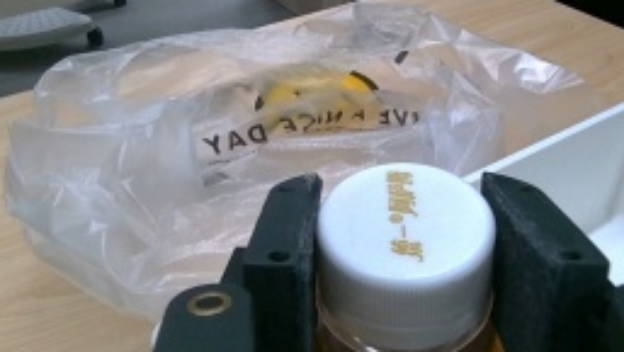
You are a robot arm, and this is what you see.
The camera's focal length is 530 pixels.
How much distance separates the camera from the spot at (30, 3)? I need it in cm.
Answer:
131.3 cm
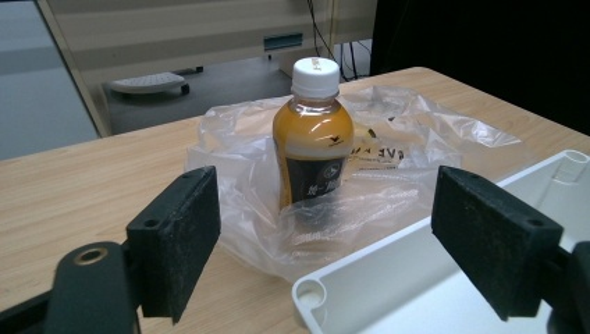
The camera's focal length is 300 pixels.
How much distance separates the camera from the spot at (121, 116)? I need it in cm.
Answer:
163.4 cm
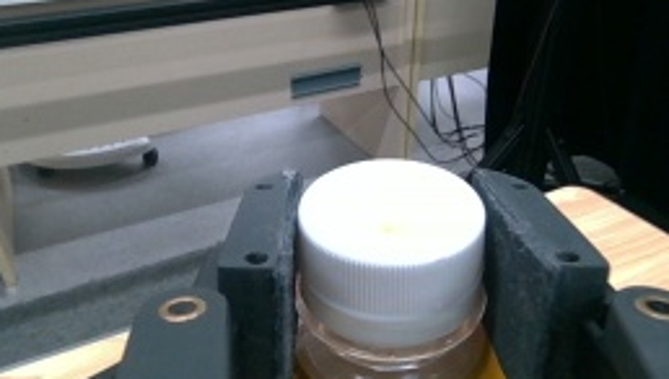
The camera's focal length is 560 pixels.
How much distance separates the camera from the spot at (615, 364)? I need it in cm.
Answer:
6.4 cm
